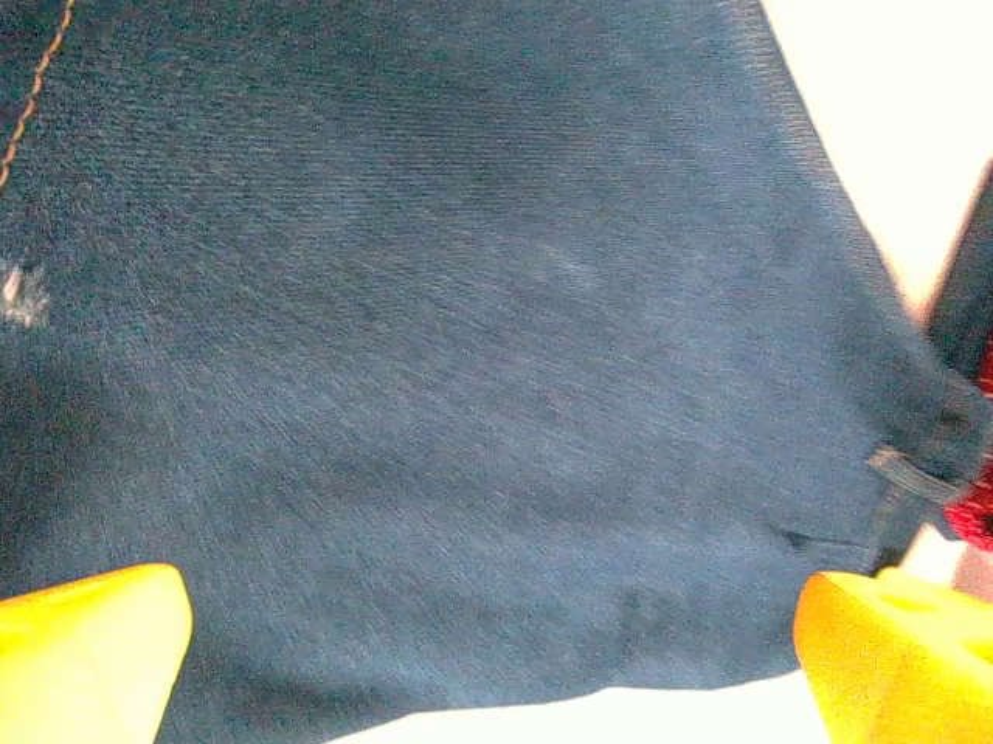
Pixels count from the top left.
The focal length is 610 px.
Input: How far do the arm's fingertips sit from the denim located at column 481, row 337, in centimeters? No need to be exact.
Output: About 9 centimetres
